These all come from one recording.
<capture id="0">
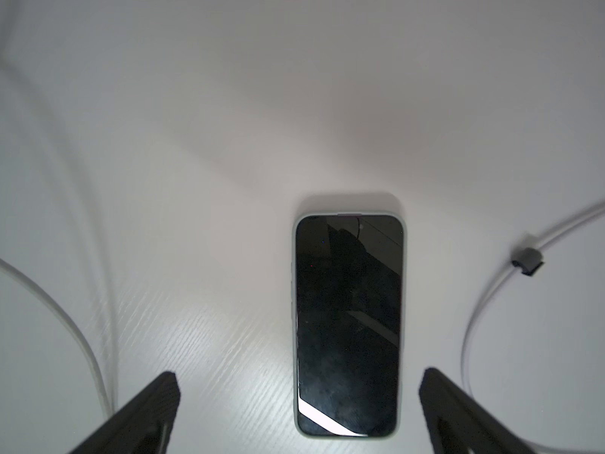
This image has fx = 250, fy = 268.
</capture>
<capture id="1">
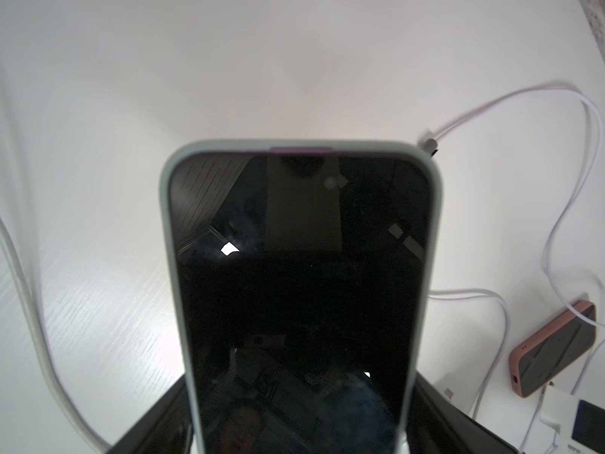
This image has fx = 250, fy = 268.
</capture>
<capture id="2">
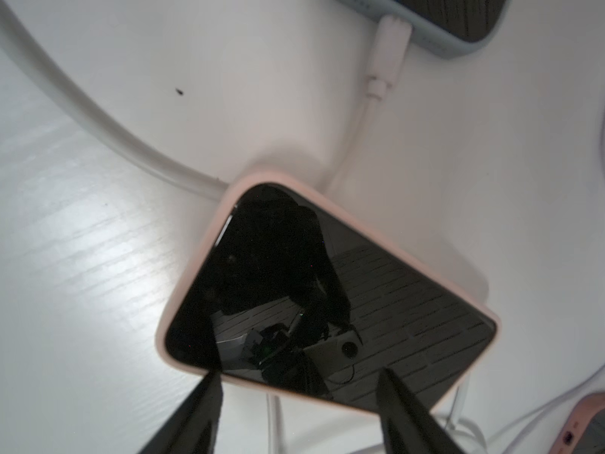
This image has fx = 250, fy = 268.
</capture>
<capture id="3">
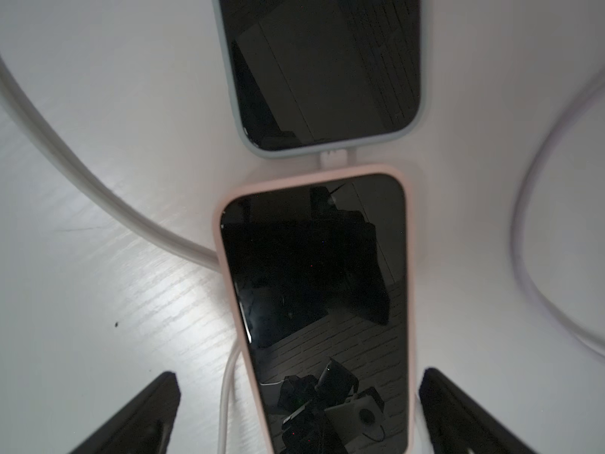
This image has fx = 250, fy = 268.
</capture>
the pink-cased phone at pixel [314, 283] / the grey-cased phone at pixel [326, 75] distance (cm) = 7.8
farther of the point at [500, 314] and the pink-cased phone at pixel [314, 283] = point at [500, 314]
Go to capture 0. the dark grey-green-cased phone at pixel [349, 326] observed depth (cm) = 17.7
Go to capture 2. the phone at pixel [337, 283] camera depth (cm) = 9.9
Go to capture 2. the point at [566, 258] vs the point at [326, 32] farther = point at [566, 258]
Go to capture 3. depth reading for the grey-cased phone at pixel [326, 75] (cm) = 9.7
